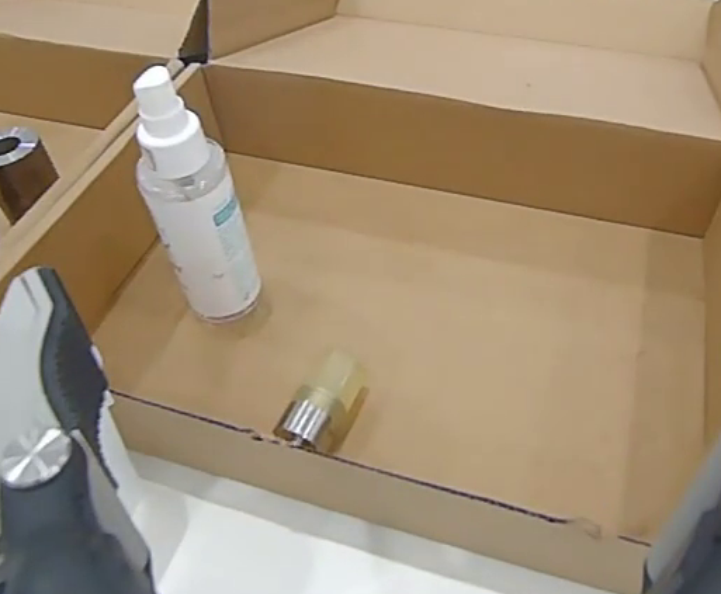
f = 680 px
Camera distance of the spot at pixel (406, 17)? The depth is 21.7in.
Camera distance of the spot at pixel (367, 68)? The depth is 16.0in.
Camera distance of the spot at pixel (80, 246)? The depth is 13.8in.
